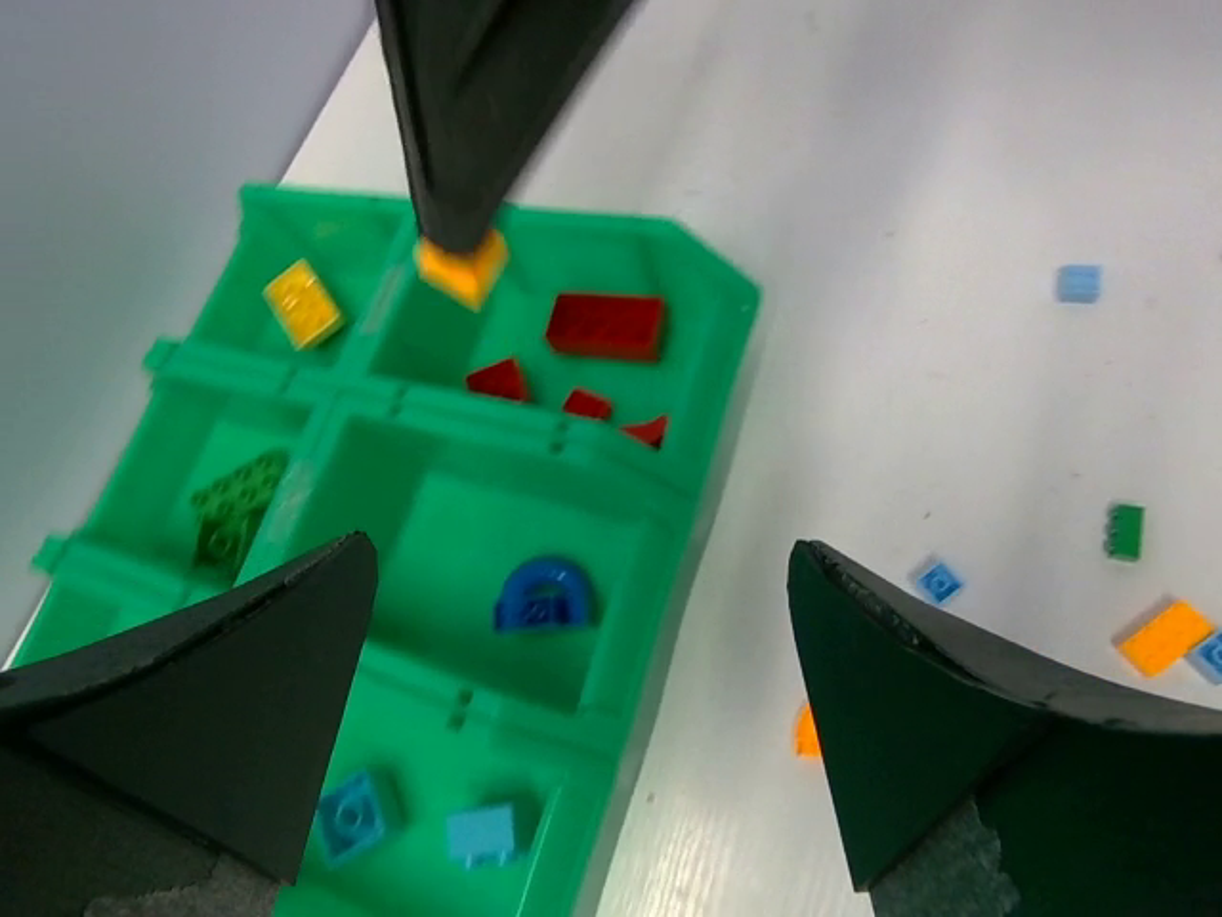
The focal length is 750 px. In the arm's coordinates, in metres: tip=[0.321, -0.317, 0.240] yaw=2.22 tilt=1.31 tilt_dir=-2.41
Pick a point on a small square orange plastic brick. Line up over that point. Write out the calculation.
Small square orange plastic brick: pixel (1177, 629)
Where the gripper would land: (734, 693)
Offset right in the picture ≈ 0.184 m
Offset up in the picture ≈ 0.021 m
Picture right, in the arm's axes = (cos(yaw), sin(yaw)) = (cos(2.22), sin(2.22)) = (-0.605, 0.797)
Picture up, in the arm's axes = (-sin(yaw), cos(yaw)) = (-0.797, -0.605)
Move = offset right × picture right + offset up × picture up = 0.184 × (-0.605, 0.797) + 0.021 × (-0.797, -0.605) = (-0.128, 0.134) m
Goal = tip + move = (0.321, -0.317) + (-0.128, 0.134) = (0.193, -0.183) m
Length of the move = √((-0.128)² + 0.134²) = 0.185 m
Lined up before the move (within 0.02 m)? 0.185 ≥ 0.02, so no
